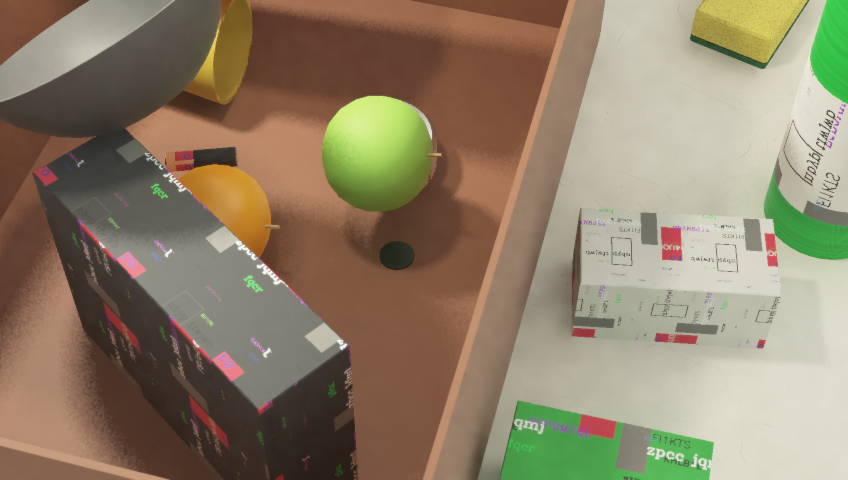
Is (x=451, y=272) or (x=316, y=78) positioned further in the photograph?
(x=316, y=78)

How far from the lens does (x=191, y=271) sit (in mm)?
786

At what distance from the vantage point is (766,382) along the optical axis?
0.944 meters

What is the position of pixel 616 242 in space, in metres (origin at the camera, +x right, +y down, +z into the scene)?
(0.132, 0.002, 0.939)

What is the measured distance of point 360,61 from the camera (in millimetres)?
1134

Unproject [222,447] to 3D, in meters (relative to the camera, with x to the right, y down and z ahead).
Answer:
(-0.123, 0.126, 0.834)

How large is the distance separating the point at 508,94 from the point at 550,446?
1.229ft

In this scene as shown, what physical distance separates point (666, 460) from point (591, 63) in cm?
41.3

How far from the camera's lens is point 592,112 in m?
1.103

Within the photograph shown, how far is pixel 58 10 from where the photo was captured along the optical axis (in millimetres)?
1046

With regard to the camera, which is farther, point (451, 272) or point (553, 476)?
point (451, 272)

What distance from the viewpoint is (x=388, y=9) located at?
117.4cm

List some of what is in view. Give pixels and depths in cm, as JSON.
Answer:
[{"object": "box", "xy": [674, 278], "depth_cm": 92.0}, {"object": "coin", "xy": [396, 255], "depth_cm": 100.4}]

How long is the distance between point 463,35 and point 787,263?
0.335 m

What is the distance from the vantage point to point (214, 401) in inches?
31.07

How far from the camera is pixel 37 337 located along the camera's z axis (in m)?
0.959

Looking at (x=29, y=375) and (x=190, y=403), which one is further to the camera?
(x=29, y=375)

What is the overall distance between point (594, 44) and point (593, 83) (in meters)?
0.032
